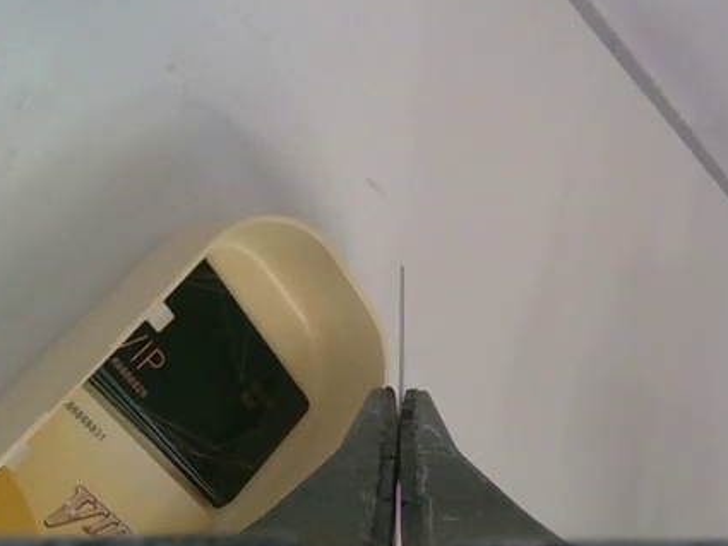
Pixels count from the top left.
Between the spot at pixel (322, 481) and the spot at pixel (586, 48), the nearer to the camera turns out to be the spot at pixel (322, 481).
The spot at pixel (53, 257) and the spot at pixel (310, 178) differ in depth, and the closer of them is the spot at pixel (53, 257).
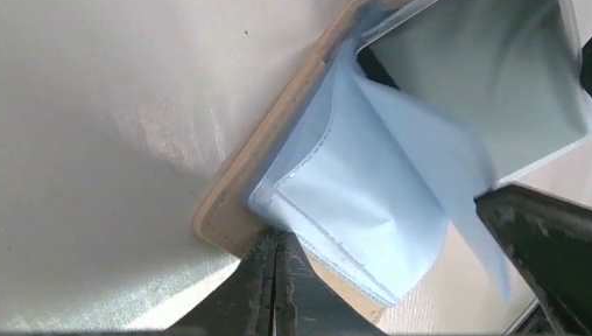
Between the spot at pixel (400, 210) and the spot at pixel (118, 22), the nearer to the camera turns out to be the spot at pixel (118, 22).
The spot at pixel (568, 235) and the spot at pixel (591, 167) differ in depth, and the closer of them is the spot at pixel (568, 235).
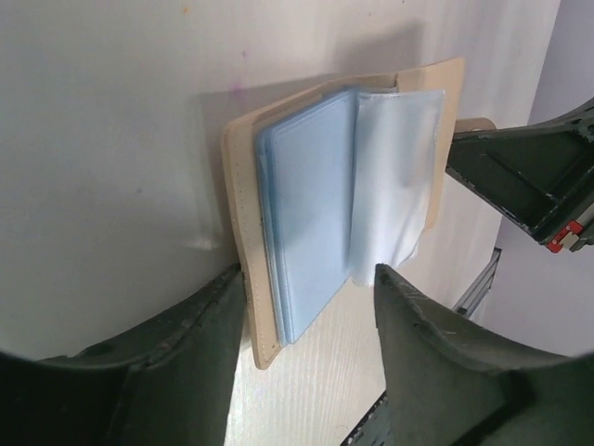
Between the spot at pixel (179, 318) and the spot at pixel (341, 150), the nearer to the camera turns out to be the spot at pixel (179, 318).
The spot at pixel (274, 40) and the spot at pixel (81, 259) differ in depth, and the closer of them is the spot at pixel (81, 259).
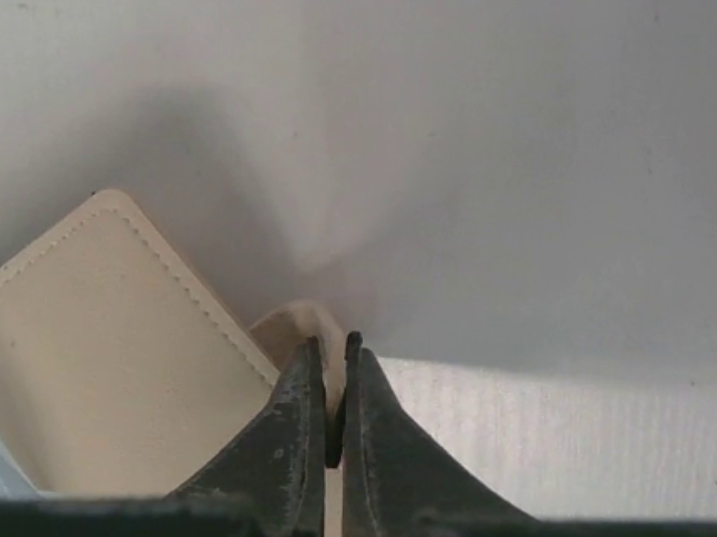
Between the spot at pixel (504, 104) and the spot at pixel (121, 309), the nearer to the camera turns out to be the spot at pixel (504, 104).
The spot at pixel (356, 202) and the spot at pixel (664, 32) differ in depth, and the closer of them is the spot at pixel (664, 32).
